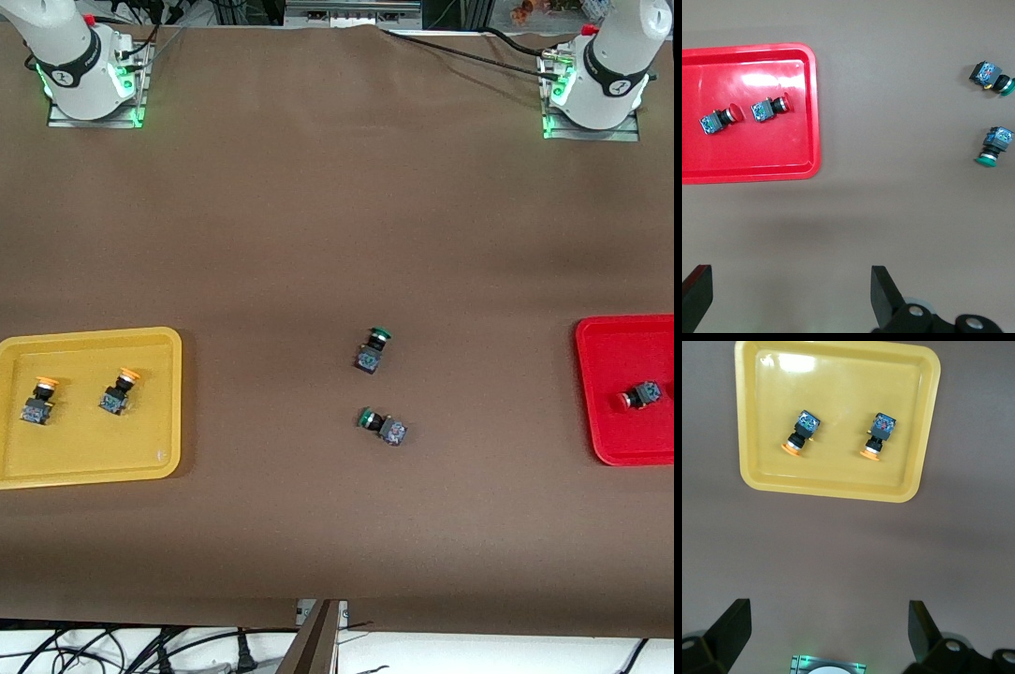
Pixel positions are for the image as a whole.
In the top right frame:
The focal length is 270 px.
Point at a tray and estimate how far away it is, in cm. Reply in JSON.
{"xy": [735, 172], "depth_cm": 57.5}
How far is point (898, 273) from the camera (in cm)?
62.4
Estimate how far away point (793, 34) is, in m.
0.531
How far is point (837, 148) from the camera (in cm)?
57.3
